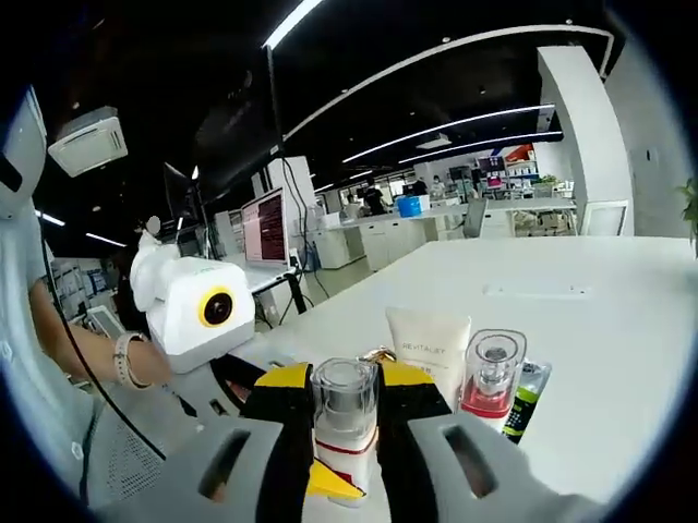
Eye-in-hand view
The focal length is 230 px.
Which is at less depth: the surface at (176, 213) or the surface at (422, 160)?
The surface at (176, 213)

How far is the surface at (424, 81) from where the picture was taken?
2.35 m

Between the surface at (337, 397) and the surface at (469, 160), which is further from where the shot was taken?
The surface at (469, 160)

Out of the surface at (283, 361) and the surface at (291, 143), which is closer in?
The surface at (283, 361)

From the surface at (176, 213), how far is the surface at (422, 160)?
5.39 m

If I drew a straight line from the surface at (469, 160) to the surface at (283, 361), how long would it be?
5.78 m

